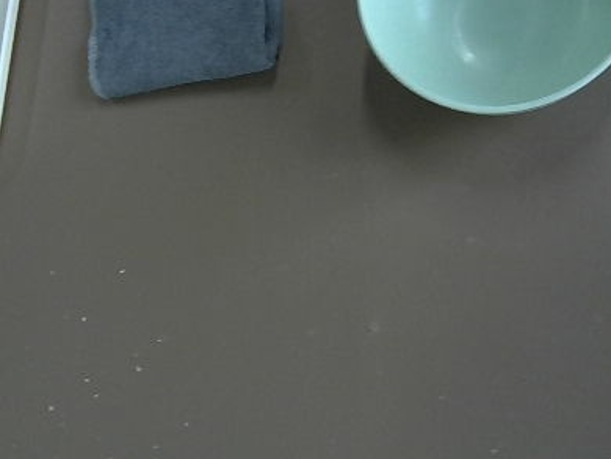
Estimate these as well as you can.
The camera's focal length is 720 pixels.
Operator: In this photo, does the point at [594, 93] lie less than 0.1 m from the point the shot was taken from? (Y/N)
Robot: N
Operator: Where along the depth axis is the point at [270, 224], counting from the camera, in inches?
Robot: 16.2 in
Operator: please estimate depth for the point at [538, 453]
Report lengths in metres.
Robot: 0.351 m
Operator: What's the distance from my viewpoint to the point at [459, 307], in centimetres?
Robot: 37.0 cm
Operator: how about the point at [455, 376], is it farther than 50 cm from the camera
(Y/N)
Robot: N
